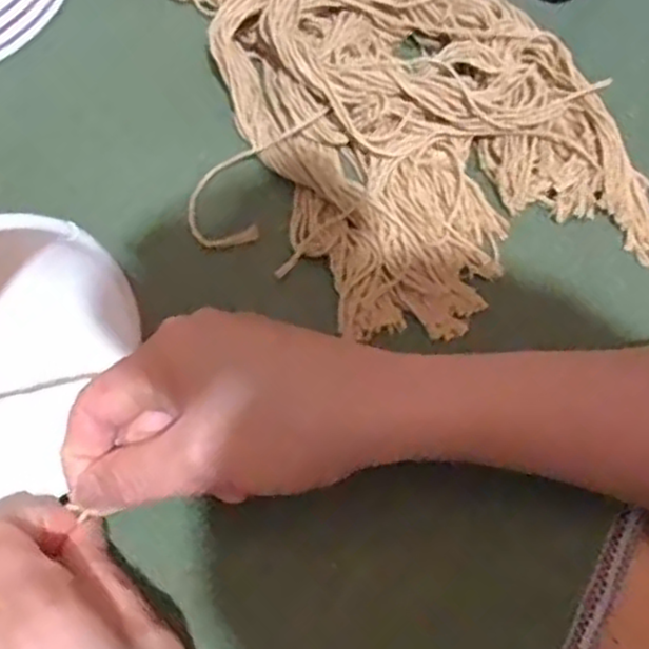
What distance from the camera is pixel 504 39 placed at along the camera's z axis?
0.360 metres

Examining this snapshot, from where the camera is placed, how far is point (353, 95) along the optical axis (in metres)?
0.351

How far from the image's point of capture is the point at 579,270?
34.2 centimetres

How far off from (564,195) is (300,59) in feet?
0.435

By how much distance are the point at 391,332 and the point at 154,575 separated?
0.132 meters

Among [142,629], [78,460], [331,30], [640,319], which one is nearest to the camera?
[142,629]

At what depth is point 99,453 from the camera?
0.290m

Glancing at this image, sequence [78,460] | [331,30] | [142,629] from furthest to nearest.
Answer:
[331,30] > [78,460] > [142,629]

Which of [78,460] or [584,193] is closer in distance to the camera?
[78,460]

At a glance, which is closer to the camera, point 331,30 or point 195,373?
point 195,373

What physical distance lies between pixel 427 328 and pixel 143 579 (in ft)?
0.483

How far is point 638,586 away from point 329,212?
0.197m

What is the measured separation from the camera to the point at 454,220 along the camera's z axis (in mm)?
346

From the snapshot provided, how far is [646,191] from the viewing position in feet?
1.144

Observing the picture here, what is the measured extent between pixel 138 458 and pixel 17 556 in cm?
4.6

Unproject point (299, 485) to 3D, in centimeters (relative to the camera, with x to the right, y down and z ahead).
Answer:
(-0.8, 5.3, 26.5)

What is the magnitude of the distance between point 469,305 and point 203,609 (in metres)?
0.158

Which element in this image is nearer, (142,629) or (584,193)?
(142,629)

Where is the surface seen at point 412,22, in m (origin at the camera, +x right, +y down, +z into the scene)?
(0.043, -0.146, 0.379)

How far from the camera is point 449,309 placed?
1.083 feet

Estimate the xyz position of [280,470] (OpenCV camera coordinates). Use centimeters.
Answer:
(-1.4, 4.8, 26.2)

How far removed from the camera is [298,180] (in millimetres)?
357

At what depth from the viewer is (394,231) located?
34.2 centimetres
